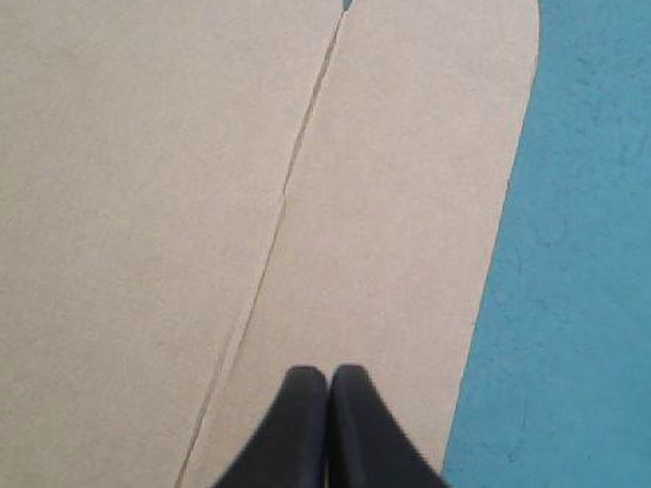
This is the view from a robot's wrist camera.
The estimated depth of pixel column 372, row 254 from the camera is 0.329 meters.
Seen from the camera, pixel column 567, row 21 lies further off than pixel column 22, row 283 by about 0.056 meters.
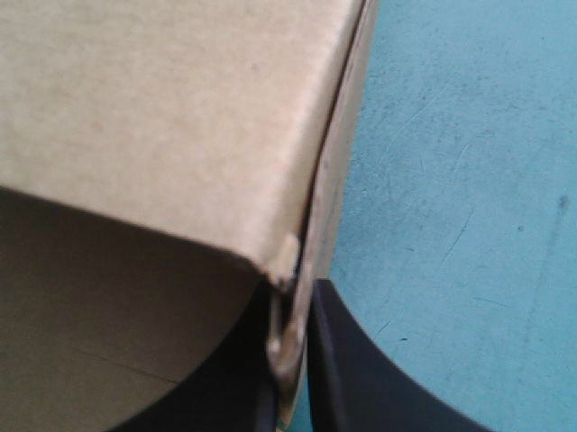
The estimated depth of pixel column 550, row 331 from the camera is 0.266 meters.
Seen from the camera, pixel column 498, row 128 lies further off than pixel column 428, row 335 by about 0.064 meters.
